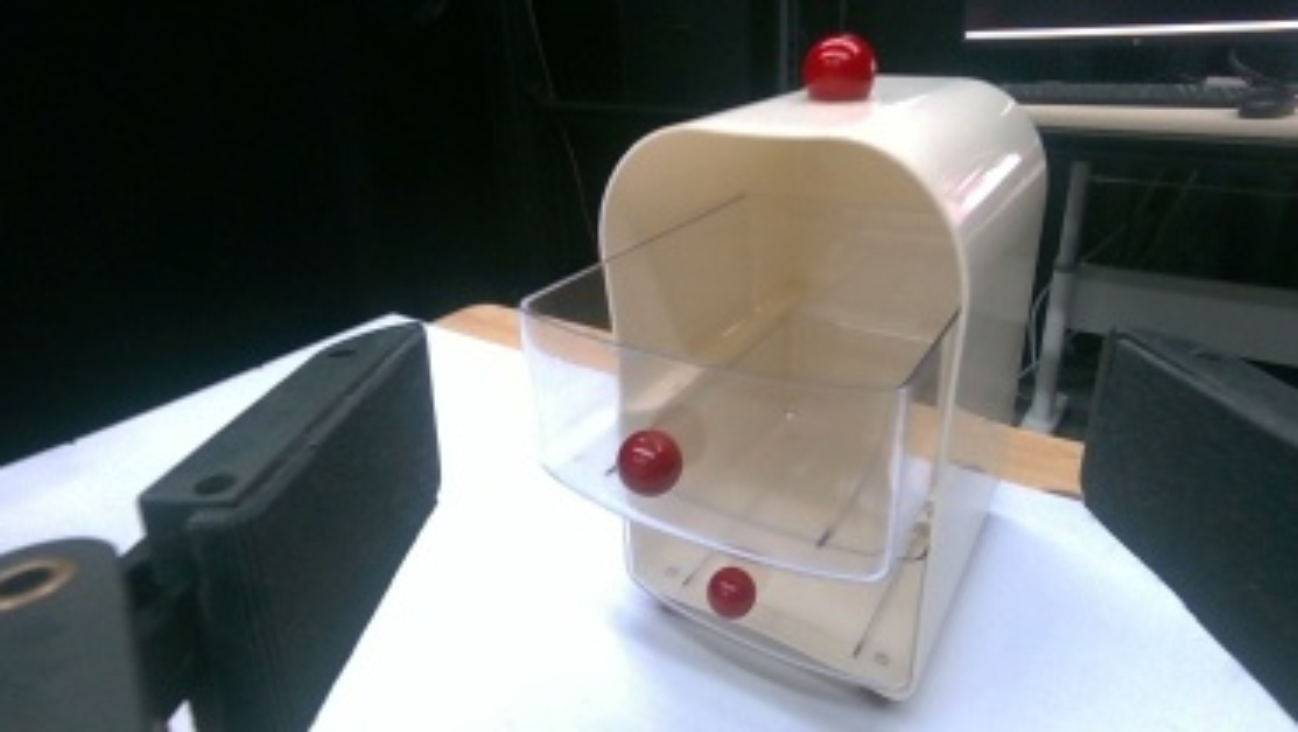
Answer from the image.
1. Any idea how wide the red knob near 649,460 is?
Approx. 16 mm.
